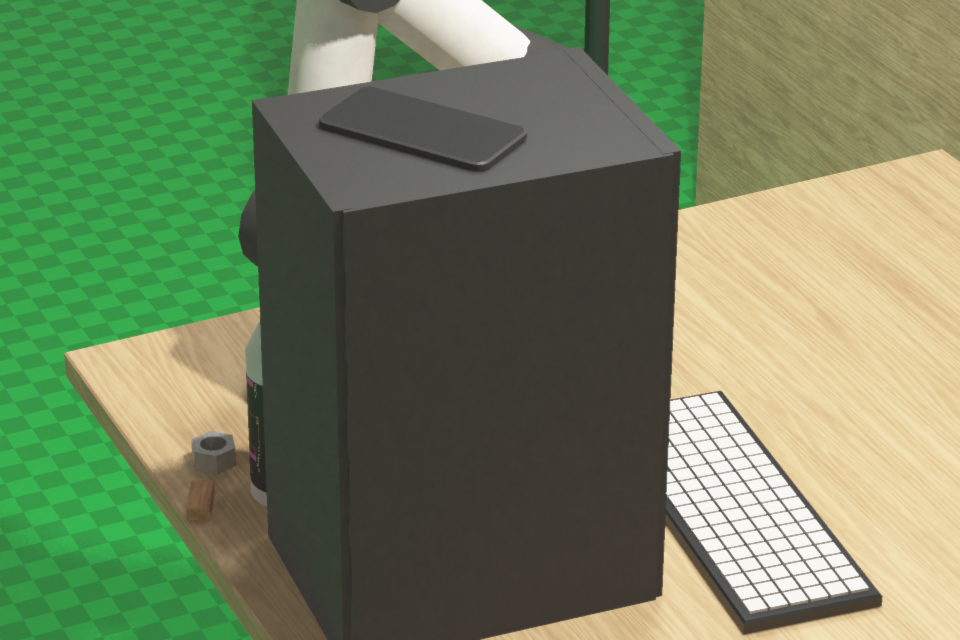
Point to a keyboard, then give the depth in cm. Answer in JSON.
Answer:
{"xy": [753, 524], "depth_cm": 267.3}

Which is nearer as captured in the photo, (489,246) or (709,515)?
(489,246)

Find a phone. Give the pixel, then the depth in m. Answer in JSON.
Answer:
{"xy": [423, 128], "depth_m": 2.399}

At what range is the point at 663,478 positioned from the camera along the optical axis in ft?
8.328

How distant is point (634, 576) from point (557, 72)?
0.439 meters

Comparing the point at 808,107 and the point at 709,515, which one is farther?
the point at 808,107

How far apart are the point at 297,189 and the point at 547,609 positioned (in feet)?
1.455

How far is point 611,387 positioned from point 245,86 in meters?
2.500

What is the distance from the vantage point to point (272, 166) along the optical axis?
2.436 meters

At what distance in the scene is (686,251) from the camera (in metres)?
3.140

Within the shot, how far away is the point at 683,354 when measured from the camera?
2957mm

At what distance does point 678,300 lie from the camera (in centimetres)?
305.0

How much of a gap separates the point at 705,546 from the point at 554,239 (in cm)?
39.7

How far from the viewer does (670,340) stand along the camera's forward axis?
247.1cm

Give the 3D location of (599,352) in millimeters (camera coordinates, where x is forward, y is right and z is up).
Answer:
(2445, 98, -27)

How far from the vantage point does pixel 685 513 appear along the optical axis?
2.682 metres

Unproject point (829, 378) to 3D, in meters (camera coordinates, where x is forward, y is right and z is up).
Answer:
(2.918, 0.341, -0.057)

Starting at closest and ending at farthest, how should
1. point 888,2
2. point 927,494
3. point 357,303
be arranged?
point 357,303
point 927,494
point 888,2

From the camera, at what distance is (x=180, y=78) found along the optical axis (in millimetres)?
4905
